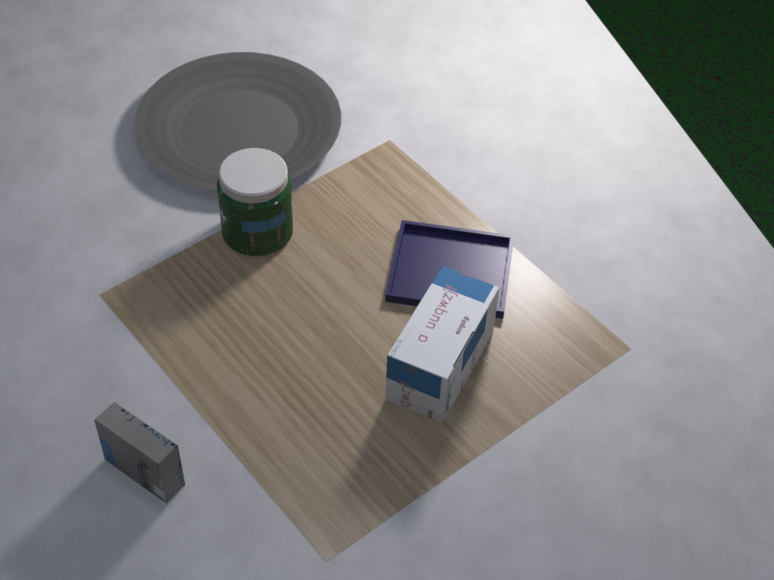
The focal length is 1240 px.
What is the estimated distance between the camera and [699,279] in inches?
55.50

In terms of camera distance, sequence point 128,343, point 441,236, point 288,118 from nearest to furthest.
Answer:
1. point 128,343
2. point 441,236
3. point 288,118

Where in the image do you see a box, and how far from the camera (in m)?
(441, 343), 1.241 m

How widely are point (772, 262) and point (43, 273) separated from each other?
83.2 cm

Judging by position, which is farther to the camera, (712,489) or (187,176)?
(187,176)

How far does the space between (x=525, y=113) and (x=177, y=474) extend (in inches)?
26.74

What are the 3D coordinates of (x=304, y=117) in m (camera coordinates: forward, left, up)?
(1.558, 0.104, 0.217)

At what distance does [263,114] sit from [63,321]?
38.9 cm

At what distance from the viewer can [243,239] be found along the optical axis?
138.7 centimetres

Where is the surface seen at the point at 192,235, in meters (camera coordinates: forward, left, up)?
(1.432, 0.225, 0.063)

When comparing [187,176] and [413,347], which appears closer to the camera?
[413,347]

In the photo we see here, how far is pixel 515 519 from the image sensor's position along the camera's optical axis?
1202 millimetres

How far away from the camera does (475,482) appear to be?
4.028 feet

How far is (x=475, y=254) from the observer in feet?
4.660

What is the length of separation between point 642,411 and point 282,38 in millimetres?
727

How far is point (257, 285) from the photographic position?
1385 mm

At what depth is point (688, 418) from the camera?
1284 millimetres

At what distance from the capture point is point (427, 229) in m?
1.437
